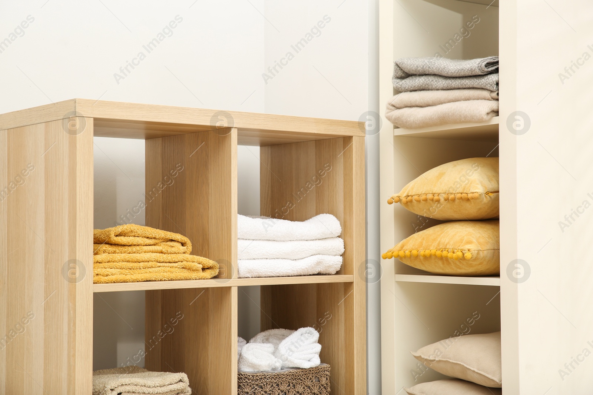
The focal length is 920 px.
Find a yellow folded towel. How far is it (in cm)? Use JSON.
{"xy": [151, 267], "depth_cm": 240.9}
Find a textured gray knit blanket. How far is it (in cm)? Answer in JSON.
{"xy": [444, 67], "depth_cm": 250.0}
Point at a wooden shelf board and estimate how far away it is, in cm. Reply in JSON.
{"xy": [222, 283], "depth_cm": 246.2}
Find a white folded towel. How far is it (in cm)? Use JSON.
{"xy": [288, 248], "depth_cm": 258.5}
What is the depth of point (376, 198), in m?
2.79
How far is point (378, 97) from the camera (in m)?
2.80
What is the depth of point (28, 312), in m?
2.39
